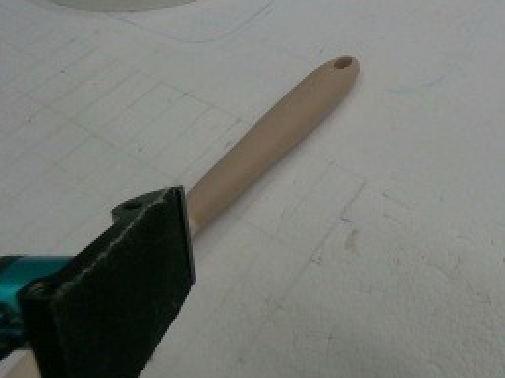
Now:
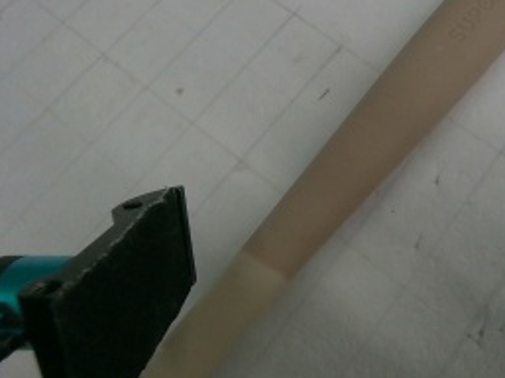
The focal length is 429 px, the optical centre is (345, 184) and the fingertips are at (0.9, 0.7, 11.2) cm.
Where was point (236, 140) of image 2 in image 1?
[174, 171]
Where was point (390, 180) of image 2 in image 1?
[265, 182]
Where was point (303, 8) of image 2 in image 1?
[217, 102]
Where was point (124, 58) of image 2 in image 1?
[107, 135]
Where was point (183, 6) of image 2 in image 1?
[146, 107]
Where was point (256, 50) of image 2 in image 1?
[188, 125]
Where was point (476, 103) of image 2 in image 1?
[317, 140]
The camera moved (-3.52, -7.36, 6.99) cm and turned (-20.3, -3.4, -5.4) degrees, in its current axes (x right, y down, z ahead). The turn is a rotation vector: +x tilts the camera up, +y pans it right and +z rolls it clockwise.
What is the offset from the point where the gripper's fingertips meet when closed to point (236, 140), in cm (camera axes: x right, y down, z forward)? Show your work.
Match in image 1: (174, 171)
Lens distortion: small
Corrected for the turn = (174, 171) rotated by (20.3, 3.4, 5.4) degrees = (200, -4)
Shift in y = -4 − 140 = -144 px
Pixels from centre = -4 − 184 = -188 px
Depth = (focal length × move down − pixels from centre × move ahead) ÷ shift = (429 × (-7.36) − (-188) × 6.99) ÷ (-144) = (-3157.44 − (-1314.12)) ÷ (-144) = -1843.32 ÷ (-144) = 12.8 cm
Right of the camera = (x − centre x) × depth ÷ focal length = (236 − 345) × 12.8 ÷ 429 = -3.3 cm
Down from the camera = (y − centre y) × depth ÷ focal length = (140 − 184) × 12.8 ÷ 429 = -1.3 cm
Offset = (right, down, depth) − fingertips = (-3.3, -1.3, 12.8) − (0.9, 0.7, 11.2) = (-4.2, -2.0, 1.6) cm
Would closing now pinch that exact spot? no
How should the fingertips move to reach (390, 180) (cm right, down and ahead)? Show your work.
Match in image 1: (265, 182)
Lens distortion: small
Corrected for the turn = (265, 182) rotated by (20.3, 3.4, 5.4) degrees = (295, 17)
Shift in y = 17 − 180 = -163 px
Pixels from centre = 17 − 184 = -167 px
Depth = (focal length × move down − pixels from centre × move ahead) ÷ shift = (429 × (-7.36) − (-167) × 6.99) ÷ (-163) = (-3157.44 − (-1167.33)) ÷ (-163) = -1990.11 ÷ (-163) = 12.2 cm
Right of the camera = (x − centre x) × depth ÷ focal length = (390 − 345) × 12.2 ÷ 429 = 1.3 cm
Down from the camera = (y − centre y) × depth ÷ focal length = (180 − 184) × 12.2 ÷ 429 = -0.1 cm
Offset = (right, down, depth) − fingertips = (1.3, -0.1, 12.2) − (0.9, 0.7, 11.2) = (0.4, -0.8, 1.0) cm
Would closing now pinch that exact spot? maybe
